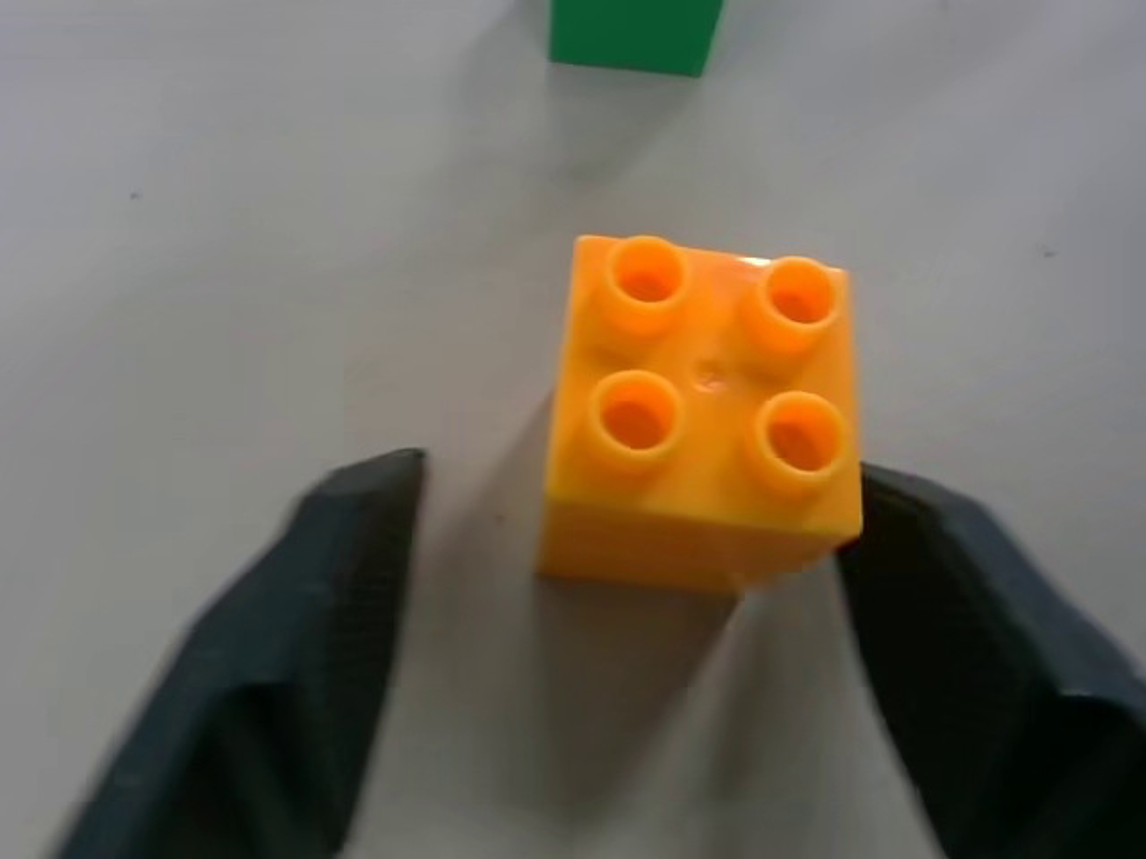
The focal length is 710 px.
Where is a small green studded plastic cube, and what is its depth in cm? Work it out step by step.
Position in the image: (618, 34)
Opposite edges: (550, 38), (711, 38)
Apparent span = 711 - 550 = 161 px
Real span ≈ 3.1 cm
Depth = focal length × real span / apparent span = 710 × 3.1 / 161 = 13.7 cm
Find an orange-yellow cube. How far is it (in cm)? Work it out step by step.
Position in the image: (702, 469)
Opposite edges: (556, 401), (856, 430)
Apparent span = √((856 - 556)² + (430 - 401)²) = 301 px
Real span ≈ 3.1 cm
Depth = focal length × real span / apparent span = 710 × 3.1 / 301 = 7.3 cm
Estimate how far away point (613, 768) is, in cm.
9.2
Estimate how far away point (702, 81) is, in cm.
14.0
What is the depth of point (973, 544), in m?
0.073
